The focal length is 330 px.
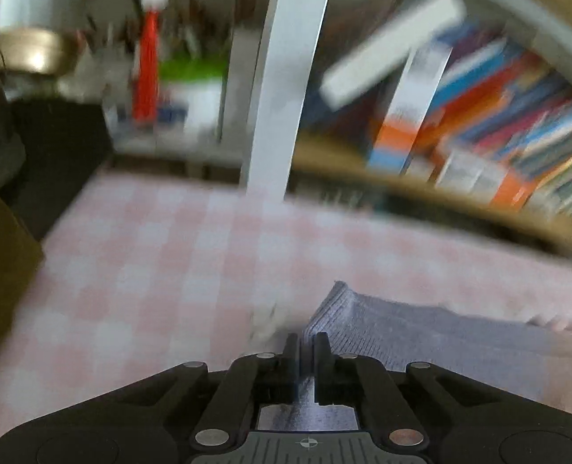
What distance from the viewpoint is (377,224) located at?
0.32 m

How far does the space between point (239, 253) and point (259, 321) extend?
65mm

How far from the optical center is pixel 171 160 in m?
0.38

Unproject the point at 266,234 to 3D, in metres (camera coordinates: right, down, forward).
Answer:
(-0.016, 0.002, 0.282)

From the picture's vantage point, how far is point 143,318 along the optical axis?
0.20 m

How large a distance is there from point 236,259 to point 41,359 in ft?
0.54

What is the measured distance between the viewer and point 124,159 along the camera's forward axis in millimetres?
368

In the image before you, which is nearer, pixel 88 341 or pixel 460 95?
pixel 88 341

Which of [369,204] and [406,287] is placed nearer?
[406,287]

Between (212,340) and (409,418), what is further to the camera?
(212,340)

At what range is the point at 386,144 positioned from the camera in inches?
12.83

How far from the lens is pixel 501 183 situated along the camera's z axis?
0.34 meters

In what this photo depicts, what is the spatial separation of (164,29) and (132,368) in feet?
1.42

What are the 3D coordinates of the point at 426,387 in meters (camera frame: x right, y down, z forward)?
(0.036, 0.040, 0.073)

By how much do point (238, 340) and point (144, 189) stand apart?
0.626 ft

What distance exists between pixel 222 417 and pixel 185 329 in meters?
0.14

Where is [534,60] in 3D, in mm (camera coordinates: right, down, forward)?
(304, -228, 287)

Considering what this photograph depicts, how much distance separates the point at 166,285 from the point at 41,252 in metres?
0.10

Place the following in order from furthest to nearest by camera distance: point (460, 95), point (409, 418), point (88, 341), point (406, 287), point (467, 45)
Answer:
point (460, 95)
point (467, 45)
point (406, 287)
point (88, 341)
point (409, 418)

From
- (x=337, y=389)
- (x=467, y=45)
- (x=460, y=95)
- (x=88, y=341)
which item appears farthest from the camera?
(x=460, y=95)

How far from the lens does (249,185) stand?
1.096ft

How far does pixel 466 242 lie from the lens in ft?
1.07

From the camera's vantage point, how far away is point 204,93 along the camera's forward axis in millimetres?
335
